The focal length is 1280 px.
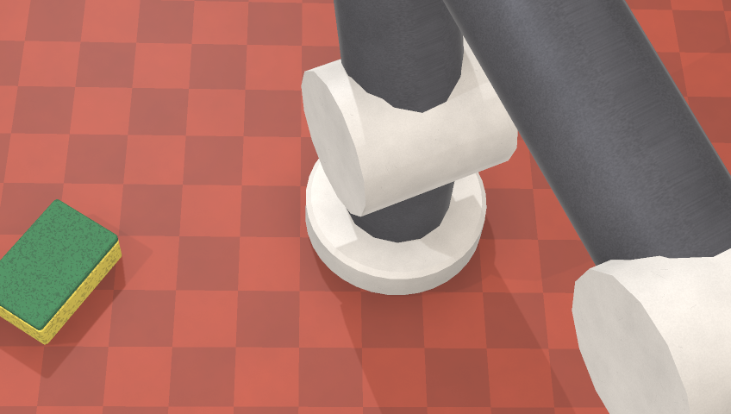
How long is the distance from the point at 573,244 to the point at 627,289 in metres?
0.415

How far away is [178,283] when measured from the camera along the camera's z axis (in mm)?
992

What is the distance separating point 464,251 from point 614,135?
0.354 m

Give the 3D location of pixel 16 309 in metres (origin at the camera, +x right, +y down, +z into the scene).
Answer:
(-0.257, 0.075, 0.939)

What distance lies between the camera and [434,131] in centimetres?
85.8

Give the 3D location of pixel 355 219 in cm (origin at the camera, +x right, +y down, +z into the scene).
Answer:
(-0.8, 1.0, 98.0)

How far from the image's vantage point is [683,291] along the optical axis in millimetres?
611

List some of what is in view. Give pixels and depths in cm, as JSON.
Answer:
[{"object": "sponge", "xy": [54, 270], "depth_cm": 95.7}]

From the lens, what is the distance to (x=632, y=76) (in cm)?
64.5

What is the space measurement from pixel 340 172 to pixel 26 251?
254 mm

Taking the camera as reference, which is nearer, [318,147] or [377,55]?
[377,55]

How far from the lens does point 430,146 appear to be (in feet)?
2.822

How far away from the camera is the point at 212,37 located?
1.115 meters

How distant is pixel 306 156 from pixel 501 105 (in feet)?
0.773

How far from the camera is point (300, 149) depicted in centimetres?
106.0

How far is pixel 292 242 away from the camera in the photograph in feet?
3.332

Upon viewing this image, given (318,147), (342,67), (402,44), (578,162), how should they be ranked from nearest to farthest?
1. (578,162)
2. (402,44)
3. (342,67)
4. (318,147)
